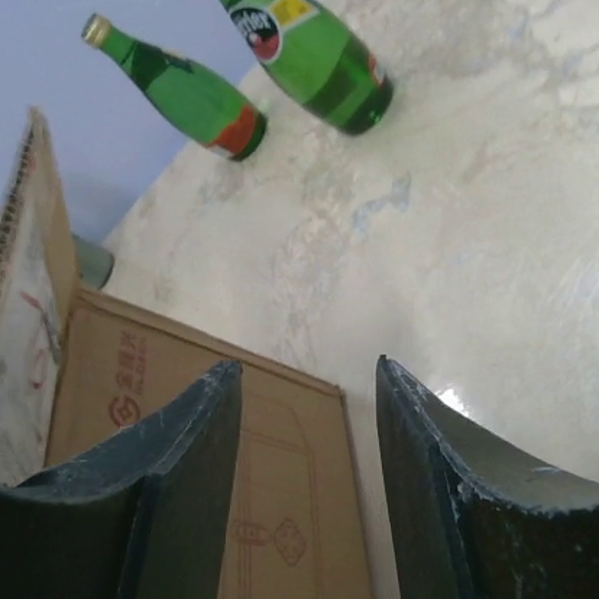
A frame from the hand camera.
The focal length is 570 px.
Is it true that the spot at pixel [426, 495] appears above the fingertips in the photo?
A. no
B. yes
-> A.
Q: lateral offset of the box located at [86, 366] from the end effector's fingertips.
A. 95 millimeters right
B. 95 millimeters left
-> B.
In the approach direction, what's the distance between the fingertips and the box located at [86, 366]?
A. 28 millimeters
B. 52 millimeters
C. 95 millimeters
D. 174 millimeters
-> B.
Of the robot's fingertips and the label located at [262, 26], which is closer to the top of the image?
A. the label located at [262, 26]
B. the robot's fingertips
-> A.
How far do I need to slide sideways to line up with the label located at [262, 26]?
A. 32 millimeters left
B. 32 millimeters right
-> A.
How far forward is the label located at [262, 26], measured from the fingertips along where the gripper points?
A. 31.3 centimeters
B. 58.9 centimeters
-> A.
